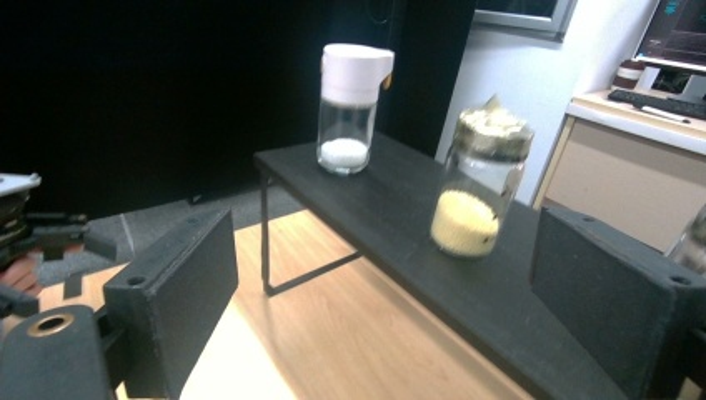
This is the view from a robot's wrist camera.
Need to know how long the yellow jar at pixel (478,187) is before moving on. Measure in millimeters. Roughly 121 millimeters.
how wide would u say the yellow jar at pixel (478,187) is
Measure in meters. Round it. My estimate is 0.06 meters.
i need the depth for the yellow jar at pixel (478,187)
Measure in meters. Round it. The depth is 0.27 meters.
